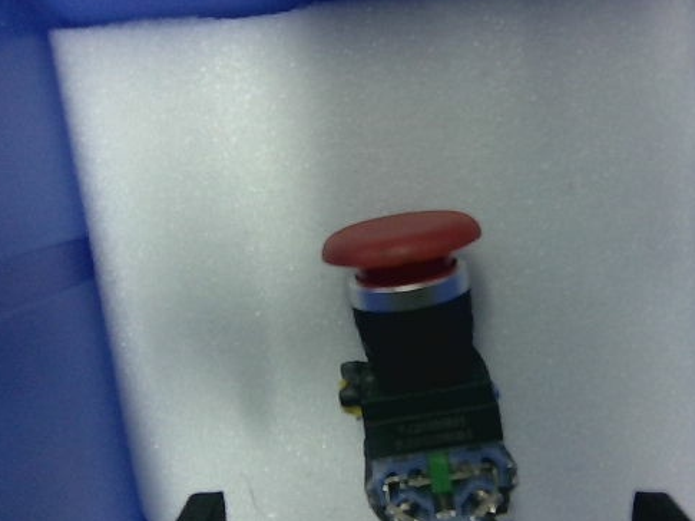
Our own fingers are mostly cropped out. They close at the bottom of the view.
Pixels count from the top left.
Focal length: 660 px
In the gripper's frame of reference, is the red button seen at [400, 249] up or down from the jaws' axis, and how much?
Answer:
2.4 in up.
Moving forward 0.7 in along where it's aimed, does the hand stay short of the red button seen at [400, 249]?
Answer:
No.
